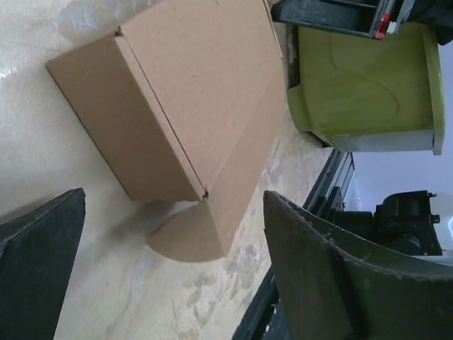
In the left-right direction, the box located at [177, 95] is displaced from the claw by 2mm right.
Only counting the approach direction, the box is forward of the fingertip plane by 43mm.
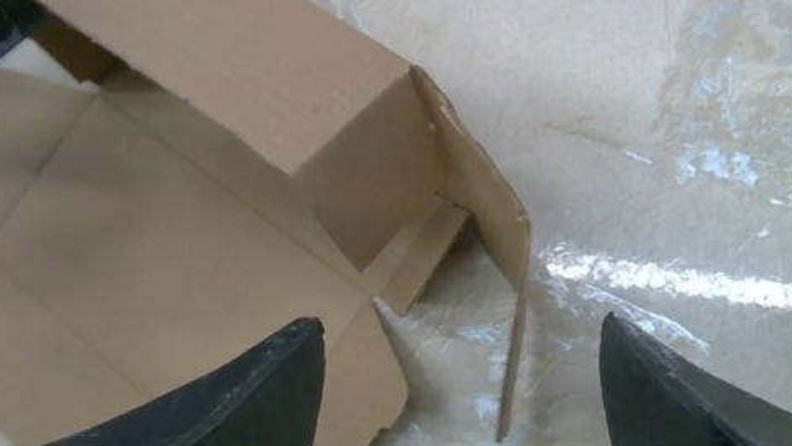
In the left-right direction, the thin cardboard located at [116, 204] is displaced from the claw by 158mm left.
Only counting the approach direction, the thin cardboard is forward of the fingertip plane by 128mm.
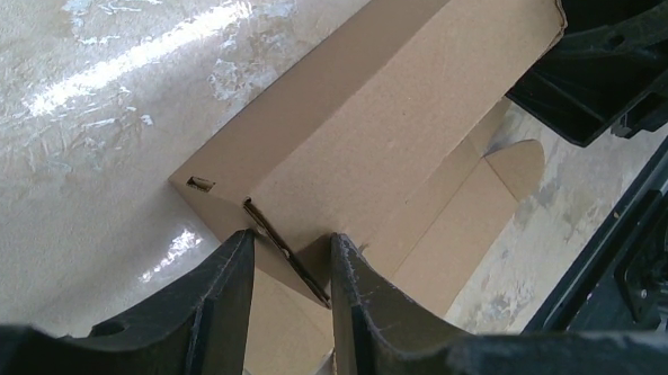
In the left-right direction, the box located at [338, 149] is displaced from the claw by 16mm right.
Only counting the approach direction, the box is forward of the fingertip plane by 22mm.
